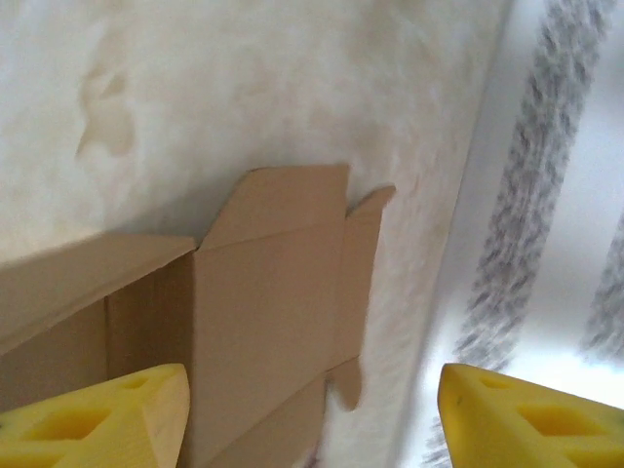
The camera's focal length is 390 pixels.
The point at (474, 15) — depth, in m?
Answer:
0.419 metres
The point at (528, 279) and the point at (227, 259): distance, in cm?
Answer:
41.7 centimetres
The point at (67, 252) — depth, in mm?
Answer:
176 millimetres
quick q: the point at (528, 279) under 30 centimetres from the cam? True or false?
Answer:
False
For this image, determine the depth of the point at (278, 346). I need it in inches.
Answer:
10.6 inches
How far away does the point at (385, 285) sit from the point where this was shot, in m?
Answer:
0.420 metres
